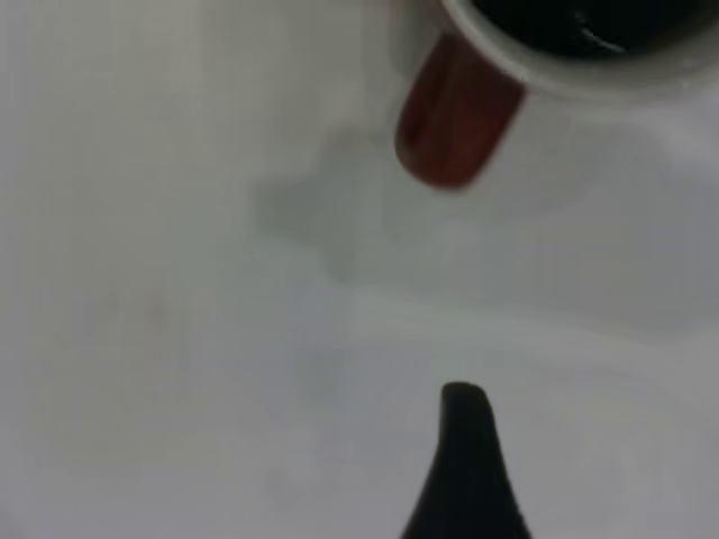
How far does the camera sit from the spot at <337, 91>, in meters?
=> About 0.245 m.
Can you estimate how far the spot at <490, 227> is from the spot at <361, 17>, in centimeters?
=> 9.1 cm
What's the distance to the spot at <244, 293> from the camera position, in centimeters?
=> 28.9 cm or so.
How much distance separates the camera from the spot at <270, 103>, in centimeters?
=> Around 24.9 cm.
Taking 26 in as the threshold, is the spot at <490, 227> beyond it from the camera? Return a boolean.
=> False
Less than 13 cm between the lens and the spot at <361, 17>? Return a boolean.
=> False
